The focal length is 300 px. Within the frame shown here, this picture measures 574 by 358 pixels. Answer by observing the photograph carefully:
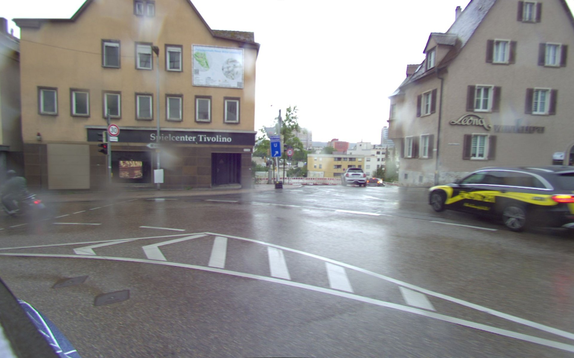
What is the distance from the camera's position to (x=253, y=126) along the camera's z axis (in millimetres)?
19310

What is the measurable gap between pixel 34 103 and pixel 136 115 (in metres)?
5.55

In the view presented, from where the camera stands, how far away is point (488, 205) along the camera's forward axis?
7.61 m

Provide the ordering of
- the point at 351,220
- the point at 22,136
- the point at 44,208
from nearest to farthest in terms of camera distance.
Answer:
the point at 351,220 < the point at 44,208 < the point at 22,136

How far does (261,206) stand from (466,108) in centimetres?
1691

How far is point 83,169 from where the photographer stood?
18117 mm

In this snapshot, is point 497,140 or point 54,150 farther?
point 497,140

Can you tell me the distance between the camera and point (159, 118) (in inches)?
718

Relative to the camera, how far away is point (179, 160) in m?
18.8

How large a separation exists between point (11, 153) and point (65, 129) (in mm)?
3344

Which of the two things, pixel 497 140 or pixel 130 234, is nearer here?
pixel 130 234

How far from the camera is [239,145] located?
19162mm

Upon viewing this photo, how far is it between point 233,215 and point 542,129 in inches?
894

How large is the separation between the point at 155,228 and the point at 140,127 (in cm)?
607

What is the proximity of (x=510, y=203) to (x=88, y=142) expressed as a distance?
2022cm

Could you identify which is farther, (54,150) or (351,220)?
(54,150)

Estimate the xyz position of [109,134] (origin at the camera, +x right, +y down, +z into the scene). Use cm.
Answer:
(-866, -211, 1494)

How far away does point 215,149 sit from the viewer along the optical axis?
1910 cm

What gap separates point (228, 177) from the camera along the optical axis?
2183 cm

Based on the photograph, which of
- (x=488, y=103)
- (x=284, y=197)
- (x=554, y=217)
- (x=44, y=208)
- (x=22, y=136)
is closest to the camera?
(x=554, y=217)

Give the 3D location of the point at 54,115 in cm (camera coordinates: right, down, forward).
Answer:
(-1339, -359, 1753)

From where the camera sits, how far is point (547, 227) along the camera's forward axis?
600 cm

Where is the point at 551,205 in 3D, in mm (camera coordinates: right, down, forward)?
(5313, 539, 5902)
